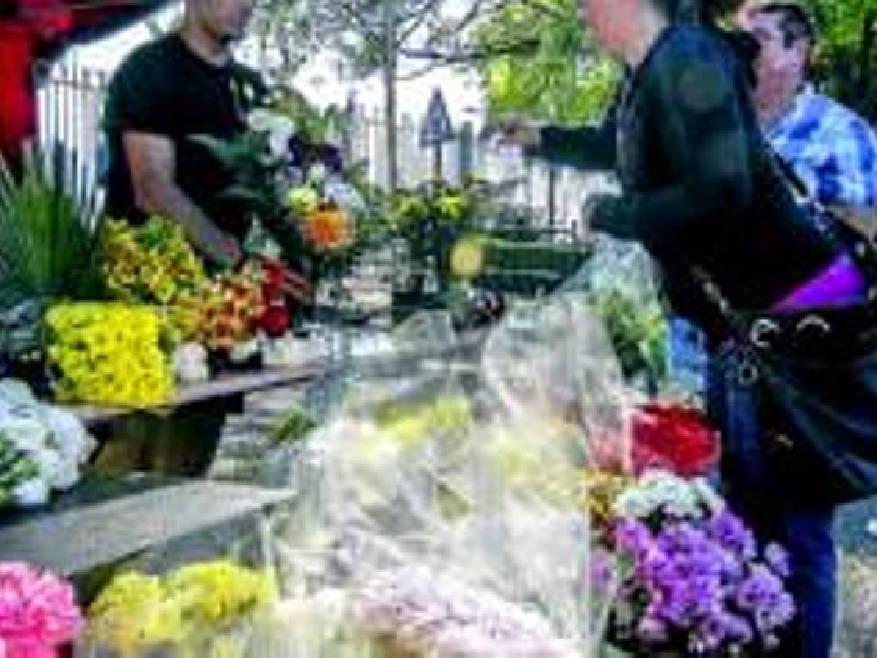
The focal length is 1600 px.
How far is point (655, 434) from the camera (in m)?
2.773
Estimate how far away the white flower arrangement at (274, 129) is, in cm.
362.7
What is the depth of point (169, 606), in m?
1.305
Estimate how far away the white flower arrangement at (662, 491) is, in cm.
248.4
